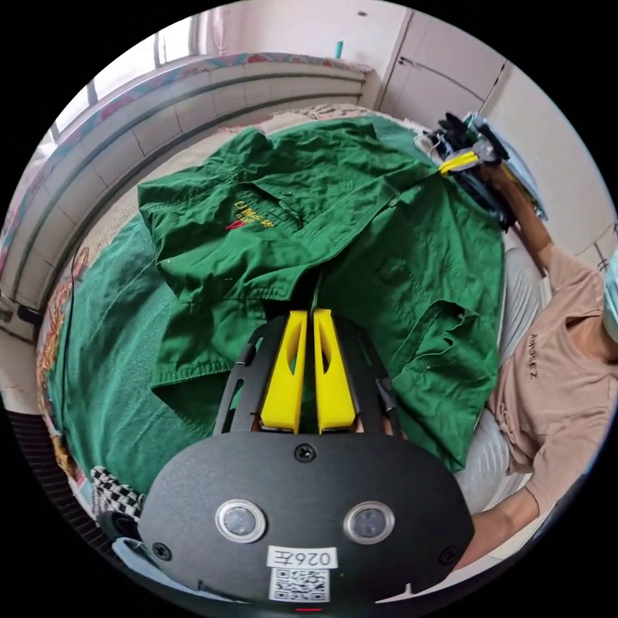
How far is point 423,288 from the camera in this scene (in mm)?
303

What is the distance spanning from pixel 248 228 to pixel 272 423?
0.294 m

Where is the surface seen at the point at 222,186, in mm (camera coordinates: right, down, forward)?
(-179, -256, 280)

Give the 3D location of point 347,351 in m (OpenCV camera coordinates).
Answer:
(0.018, 0.019, 0.091)

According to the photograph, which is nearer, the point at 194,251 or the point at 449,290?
the point at 194,251

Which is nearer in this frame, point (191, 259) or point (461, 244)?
point (191, 259)

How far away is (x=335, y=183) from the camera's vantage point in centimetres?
36.3

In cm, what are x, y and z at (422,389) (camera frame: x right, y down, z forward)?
(18.1, 12.2, 24.9)

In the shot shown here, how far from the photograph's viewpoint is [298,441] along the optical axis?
49mm

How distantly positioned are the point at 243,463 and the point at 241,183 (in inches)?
16.78

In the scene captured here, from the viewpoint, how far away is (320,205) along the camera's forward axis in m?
0.329

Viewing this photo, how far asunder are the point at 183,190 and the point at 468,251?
66.9 centimetres

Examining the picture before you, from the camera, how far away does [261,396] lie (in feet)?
0.227

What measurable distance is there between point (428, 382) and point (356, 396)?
26.6 centimetres

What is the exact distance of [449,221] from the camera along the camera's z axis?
1.186ft

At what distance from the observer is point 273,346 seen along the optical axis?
0.092 m

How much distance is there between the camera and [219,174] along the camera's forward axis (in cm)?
28.4

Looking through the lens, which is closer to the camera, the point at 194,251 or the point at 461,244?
the point at 194,251

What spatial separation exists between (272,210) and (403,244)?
264 millimetres

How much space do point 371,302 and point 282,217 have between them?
0.719 feet

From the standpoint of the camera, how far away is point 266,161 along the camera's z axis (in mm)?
318
